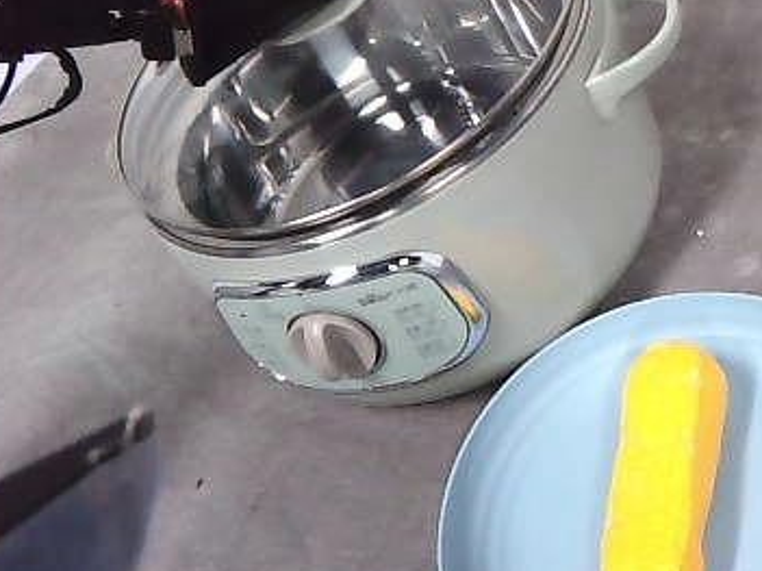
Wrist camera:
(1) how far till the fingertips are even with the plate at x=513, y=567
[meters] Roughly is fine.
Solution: Close to 0.21 m.
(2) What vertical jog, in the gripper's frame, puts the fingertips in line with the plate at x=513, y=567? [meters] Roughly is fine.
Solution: You'd move 0.20 m down.
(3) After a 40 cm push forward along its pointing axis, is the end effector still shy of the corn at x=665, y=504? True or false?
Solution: False.
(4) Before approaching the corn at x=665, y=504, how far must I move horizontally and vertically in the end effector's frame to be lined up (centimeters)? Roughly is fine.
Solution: You'd move 6 cm right and 15 cm down.
